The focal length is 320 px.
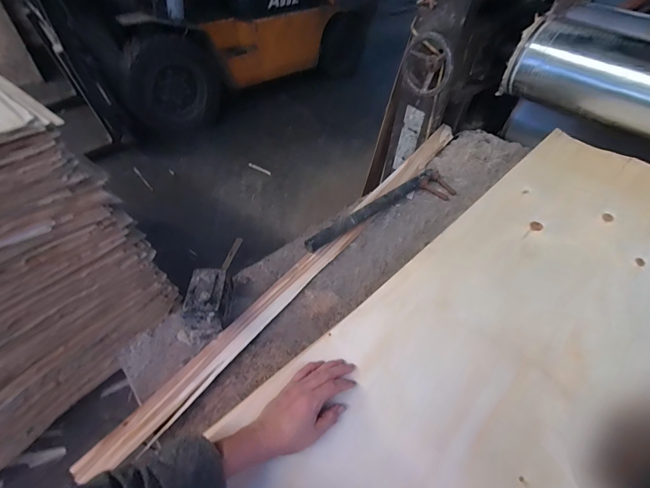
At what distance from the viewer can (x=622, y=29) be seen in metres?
0.810

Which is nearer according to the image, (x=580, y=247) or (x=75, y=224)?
(x=580, y=247)

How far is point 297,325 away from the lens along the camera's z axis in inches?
24.92

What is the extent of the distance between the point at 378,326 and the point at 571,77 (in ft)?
2.813

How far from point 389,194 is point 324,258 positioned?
25.3cm

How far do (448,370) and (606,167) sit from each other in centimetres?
71.0

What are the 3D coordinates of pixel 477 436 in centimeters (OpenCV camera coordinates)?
(20.9, 26.4, 43.6)

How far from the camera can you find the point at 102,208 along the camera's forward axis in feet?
3.076

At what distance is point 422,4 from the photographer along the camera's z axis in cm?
86.0

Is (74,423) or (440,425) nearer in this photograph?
(440,425)

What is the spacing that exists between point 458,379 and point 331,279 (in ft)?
1.038

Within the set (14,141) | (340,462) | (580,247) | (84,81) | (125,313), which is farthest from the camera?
(84,81)

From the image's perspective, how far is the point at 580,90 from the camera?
0.838 meters

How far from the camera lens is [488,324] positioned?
53.4 cm

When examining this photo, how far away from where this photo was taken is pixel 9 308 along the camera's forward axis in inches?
32.96

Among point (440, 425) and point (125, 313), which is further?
point (125, 313)

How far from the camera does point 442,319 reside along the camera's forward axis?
541 mm

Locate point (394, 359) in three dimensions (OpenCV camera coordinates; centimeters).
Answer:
(11.0, 18.2, 50.3)

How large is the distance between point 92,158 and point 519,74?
246.0 cm

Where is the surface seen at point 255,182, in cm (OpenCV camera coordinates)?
(-44.5, -39.9, 205.6)

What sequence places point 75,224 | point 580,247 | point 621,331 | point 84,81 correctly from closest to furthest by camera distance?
point 621,331 → point 580,247 → point 75,224 → point 84,81

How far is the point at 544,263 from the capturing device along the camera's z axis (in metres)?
0.618

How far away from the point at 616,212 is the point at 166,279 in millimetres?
1365
